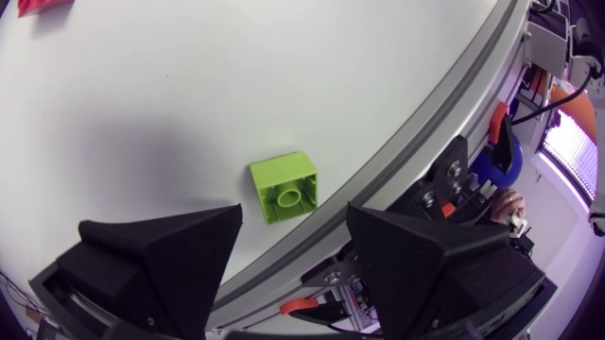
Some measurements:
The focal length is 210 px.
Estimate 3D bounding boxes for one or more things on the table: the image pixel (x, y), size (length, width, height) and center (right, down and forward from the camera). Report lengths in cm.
- green toy block: [285, 185], [3.3, 3.2, 2.1], [-1.1, 0.9, 12.2] cm

